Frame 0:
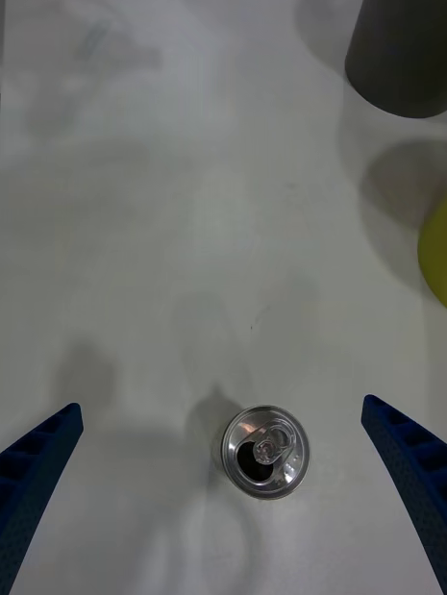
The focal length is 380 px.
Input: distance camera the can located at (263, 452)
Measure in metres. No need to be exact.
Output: roughly 0.22 meters
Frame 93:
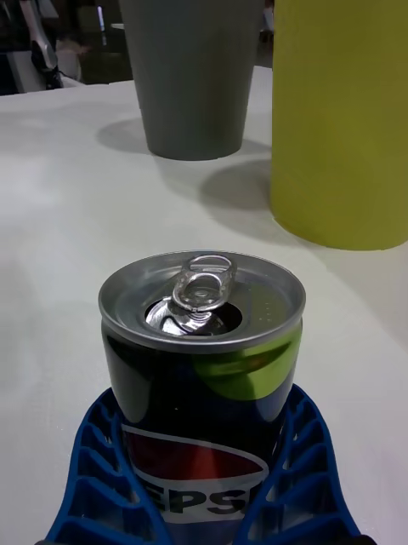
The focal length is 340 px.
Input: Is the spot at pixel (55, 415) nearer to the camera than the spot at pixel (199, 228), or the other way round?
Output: the spot at pixel (55, 415)
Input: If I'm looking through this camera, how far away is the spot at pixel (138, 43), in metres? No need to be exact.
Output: roughly 0.41 meters
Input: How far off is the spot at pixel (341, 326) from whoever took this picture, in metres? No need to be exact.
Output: roughly 0.24 meters
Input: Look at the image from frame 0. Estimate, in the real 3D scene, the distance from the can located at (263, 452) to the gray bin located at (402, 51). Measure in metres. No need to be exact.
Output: roughly 0.44 meters
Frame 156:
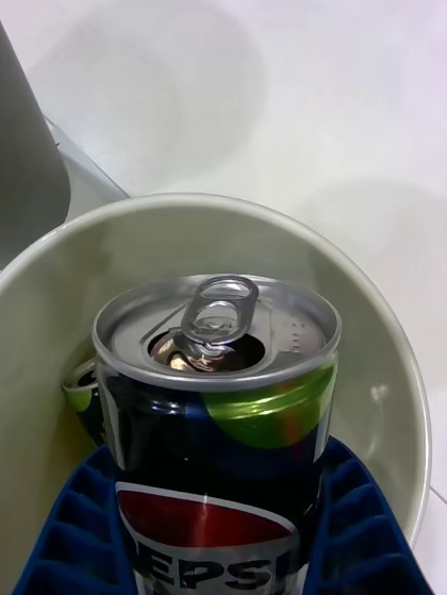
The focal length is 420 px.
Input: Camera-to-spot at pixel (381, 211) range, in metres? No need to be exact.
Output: roughly 0.44 meters
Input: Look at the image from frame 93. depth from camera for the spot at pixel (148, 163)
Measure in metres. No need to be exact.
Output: roughly 0.48 meters
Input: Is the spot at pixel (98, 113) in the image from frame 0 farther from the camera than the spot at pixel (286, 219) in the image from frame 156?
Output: yes
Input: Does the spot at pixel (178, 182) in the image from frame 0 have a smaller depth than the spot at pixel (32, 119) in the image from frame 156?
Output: no
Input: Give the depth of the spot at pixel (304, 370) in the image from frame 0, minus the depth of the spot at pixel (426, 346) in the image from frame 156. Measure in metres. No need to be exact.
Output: -0.08 meters
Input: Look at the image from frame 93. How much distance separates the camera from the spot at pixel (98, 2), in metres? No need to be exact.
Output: roughly 4.33 meters
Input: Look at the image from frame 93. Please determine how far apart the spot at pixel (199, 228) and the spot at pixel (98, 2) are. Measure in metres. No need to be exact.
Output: roughly 5.49 meters
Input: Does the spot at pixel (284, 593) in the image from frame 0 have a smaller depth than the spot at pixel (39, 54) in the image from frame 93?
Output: yes
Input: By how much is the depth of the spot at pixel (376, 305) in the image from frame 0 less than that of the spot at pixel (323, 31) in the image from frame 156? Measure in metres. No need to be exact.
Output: 0.11 meters
